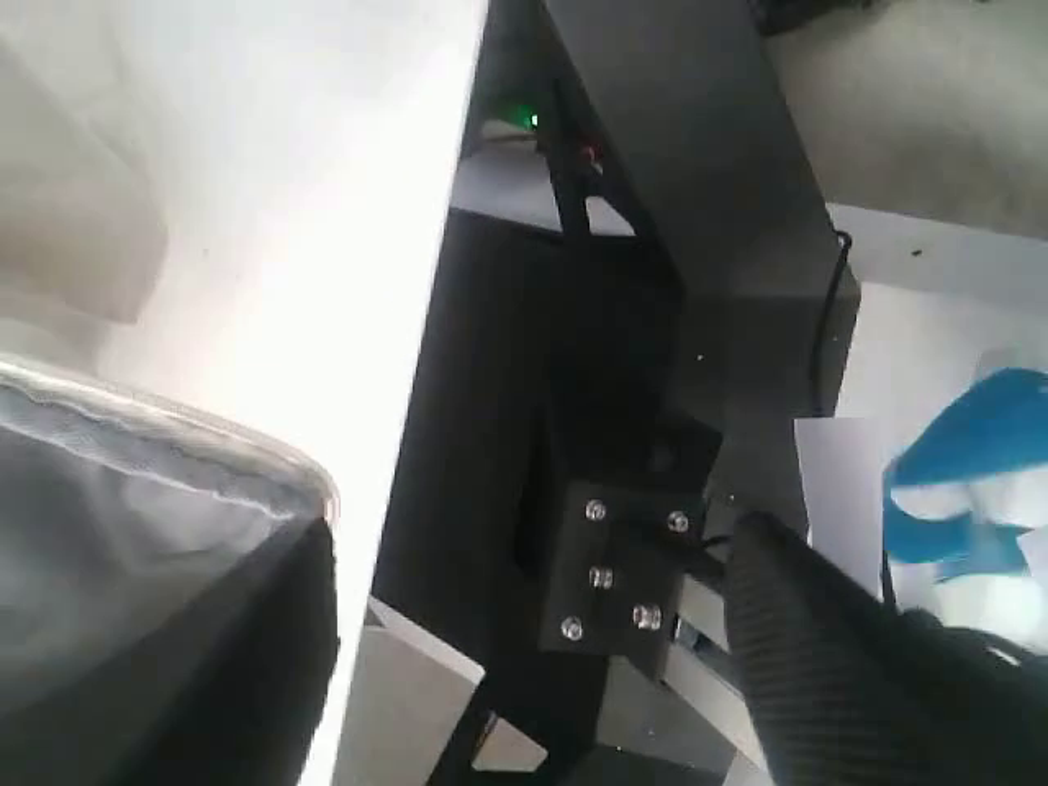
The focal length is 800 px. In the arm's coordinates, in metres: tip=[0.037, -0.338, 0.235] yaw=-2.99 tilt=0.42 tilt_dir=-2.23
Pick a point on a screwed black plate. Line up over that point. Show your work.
Screwed black plate: at (624, 573)
Spot straight below the gripper: (364, 401)
Error right in the image ≈ 0.102 m
Error up in the image ≈ -0.071 m
Image right, in the arm's axes = (cos(yaw), sin(yaw)) = (cos(-2.99), sin(-2.99)) = (-0.989, -0.151)
Image up, in the arm's axes = (-sin(yaw), cos(yaw)) = (0.151, -0.989)
Move = error right · image right + error up · image up = 0.102 · (-0.989, -0.151) + (-0.071) · (0.151, -0.989) = (-0.112, 0.055) m
Target = tip + move = (0.037, -0.338) + (-0.112, 0.055) = (-0.075, -0.283) m
Length of the move = √((-0.112)² + 0.055²) = 0.125 m
Already lined up (within 0.02 m)? 0.125 ≥ 0.02, so no
